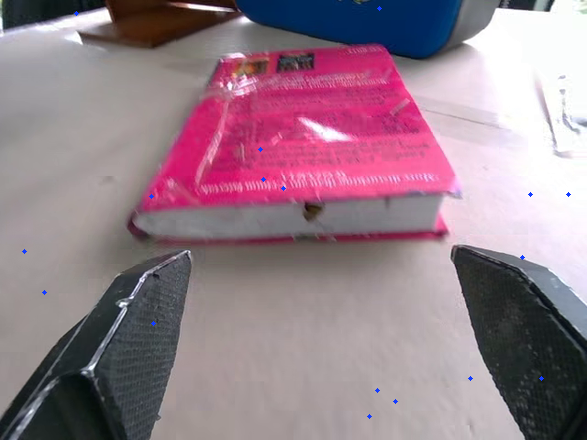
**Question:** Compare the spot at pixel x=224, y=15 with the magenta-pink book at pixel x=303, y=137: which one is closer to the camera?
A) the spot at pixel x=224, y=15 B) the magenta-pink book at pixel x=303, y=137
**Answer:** B) the magenta-pink book at pixel x=303, y=137

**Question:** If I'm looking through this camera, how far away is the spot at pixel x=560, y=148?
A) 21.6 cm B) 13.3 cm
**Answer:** A) 21.6 cm

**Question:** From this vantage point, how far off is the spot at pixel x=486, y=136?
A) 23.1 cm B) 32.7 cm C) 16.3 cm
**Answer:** A) 23.1 cm

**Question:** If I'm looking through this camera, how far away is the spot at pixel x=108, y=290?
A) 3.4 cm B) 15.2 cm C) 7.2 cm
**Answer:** C) 7.2 cm

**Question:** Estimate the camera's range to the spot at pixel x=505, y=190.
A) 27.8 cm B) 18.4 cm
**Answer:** B) 18.4 cm

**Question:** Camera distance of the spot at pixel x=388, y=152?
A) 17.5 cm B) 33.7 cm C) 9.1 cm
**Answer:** A) 17.5 cm

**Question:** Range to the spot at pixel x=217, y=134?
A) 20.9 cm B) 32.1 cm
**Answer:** A) 20.9 cm

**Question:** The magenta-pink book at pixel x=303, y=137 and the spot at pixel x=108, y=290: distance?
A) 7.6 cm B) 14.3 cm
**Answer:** B) 14.3 cm

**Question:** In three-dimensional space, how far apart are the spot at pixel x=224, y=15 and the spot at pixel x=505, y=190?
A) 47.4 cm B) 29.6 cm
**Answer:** A) 47.4 cm

